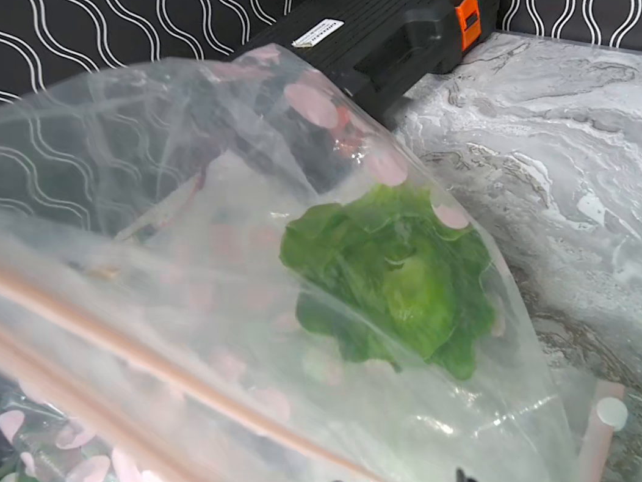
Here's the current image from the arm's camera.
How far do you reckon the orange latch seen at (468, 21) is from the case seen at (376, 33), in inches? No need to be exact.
My estimate is 5 inches.

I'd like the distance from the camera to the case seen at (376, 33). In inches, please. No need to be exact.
Approximately 20 inches.

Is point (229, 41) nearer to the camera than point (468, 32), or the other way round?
It's point (468, 32).

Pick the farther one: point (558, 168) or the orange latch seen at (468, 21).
The orange latch seen at (468, 21) is farther.

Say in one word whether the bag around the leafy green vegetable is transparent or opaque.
Transparent

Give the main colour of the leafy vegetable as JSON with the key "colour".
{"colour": "green"}

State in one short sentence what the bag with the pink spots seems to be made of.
It seems to be made of thin plastic.

